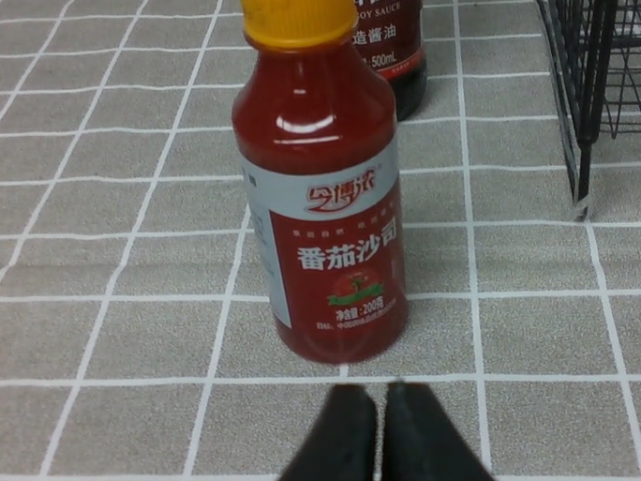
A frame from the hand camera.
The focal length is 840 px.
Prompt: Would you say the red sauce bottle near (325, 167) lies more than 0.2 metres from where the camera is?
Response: Yes

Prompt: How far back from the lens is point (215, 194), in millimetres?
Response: Point (215, 194) sits about 400 millimetres away.

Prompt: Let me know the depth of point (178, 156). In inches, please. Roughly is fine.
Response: Maybe 17 inches.

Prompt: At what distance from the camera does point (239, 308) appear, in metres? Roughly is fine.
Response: 0.34 metres or so.

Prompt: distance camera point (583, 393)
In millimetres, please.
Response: About 291 millimetres.

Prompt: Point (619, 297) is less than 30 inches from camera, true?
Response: Yes

